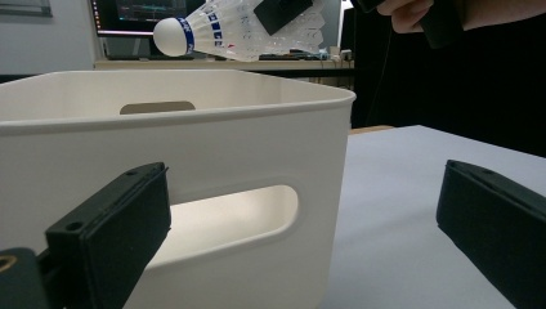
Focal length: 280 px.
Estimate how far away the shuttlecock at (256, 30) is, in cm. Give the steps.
Real span ≈ 12.7 cm
Edges: (153, 30), (320, 30)
Span in the image = 320 − 153 = 167 px
Depth = focal length × real span ÷ span in the image = 280 × 12.7 ÷ 167 = 21.3 cm
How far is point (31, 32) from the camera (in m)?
1.036
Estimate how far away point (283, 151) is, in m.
0.124
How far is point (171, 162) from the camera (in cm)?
10.2
